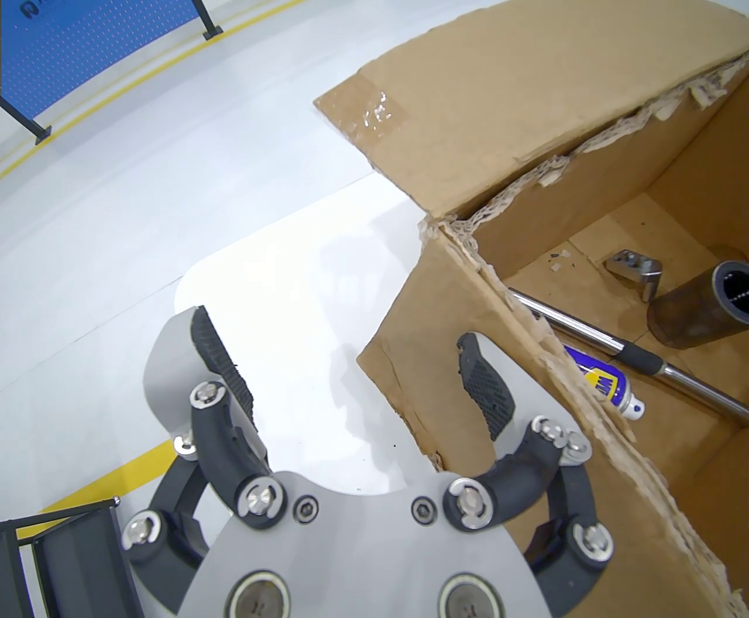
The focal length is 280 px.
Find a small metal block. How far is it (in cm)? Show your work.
Position in the image: (634, 268)
Endpoints: (618, 252), (657, 286)
Size in pixels = √((657 - 618)² + (286 - 252)²) = 52 px
Actual size ≈ 4.4 cm
Depth = focal length × actual size / size in pixels = 280 × 4.4 / 52 = 23.7 cm
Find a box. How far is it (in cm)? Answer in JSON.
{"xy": [527, 105], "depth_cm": 13.2}
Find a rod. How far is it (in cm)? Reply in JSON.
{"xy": [615, 346], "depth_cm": 22.7}
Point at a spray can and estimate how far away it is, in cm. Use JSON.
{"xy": [603, 379], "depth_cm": 18.9}
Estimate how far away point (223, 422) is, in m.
0.079
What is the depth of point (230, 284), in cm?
30.8
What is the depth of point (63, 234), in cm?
134.1
